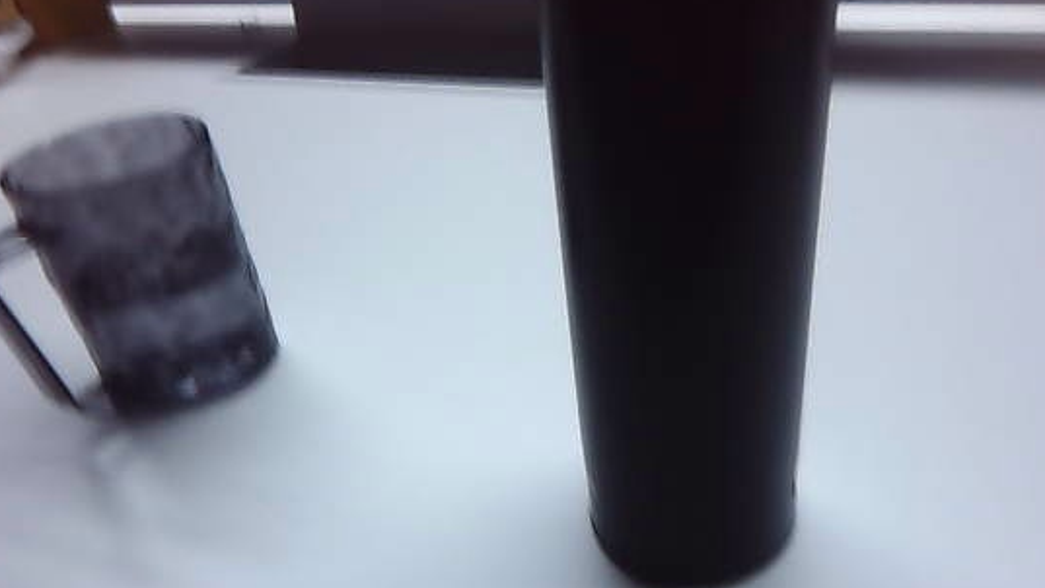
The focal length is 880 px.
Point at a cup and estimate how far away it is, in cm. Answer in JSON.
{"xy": [123, 211], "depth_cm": 31.5}
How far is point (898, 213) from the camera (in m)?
0.456
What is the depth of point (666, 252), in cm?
19.9
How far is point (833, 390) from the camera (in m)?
0.340
